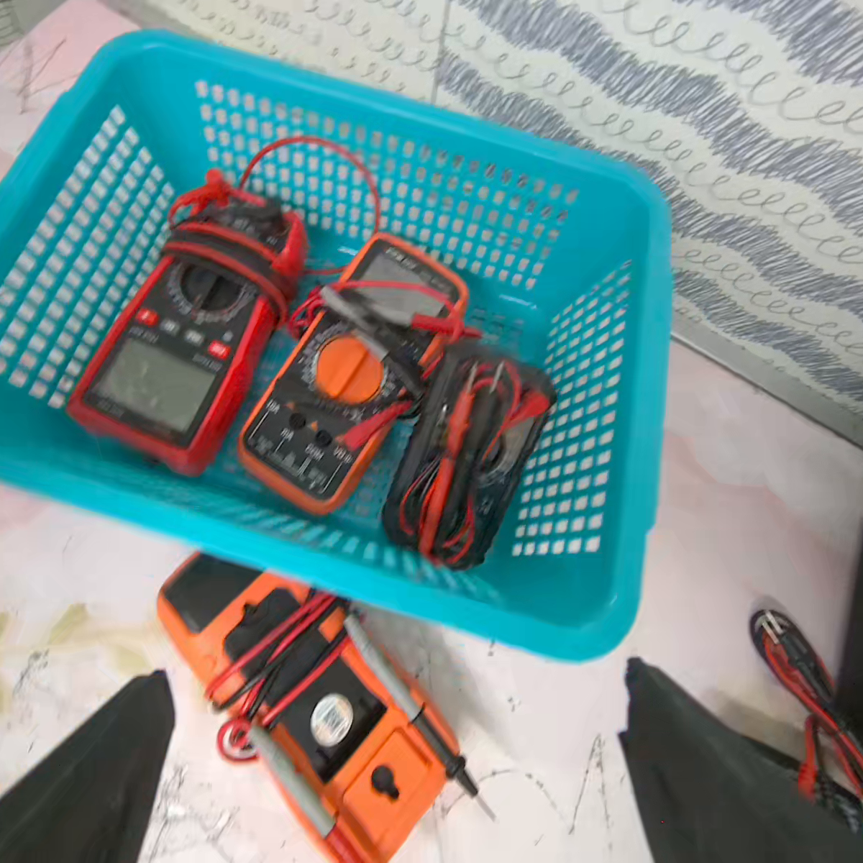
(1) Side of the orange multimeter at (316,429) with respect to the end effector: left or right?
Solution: Left
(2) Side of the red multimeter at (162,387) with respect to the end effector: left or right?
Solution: Left
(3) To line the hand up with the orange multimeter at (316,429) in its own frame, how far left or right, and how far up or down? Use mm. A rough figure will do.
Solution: Left by 46 mm, then down by 46 mm
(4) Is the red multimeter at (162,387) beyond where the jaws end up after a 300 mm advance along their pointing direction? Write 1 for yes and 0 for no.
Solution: 0
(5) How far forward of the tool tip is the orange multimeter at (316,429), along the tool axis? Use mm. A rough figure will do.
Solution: About 196 mm
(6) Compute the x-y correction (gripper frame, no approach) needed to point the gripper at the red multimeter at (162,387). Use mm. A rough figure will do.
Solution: Left by 132 mm, then down by 20 mm
